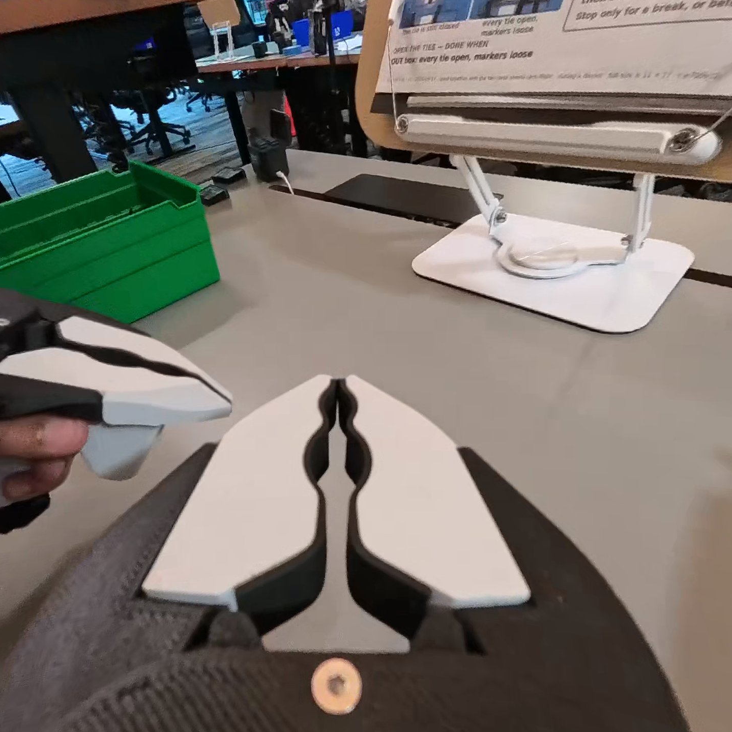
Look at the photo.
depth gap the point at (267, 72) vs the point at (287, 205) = 66 inches
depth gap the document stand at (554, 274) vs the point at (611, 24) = 6 inches
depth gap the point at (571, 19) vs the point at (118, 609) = 9 inches
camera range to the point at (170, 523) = 3 inches
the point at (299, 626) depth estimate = 8 inches
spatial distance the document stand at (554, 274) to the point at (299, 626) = 14 inches
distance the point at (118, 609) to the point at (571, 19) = 14 inches
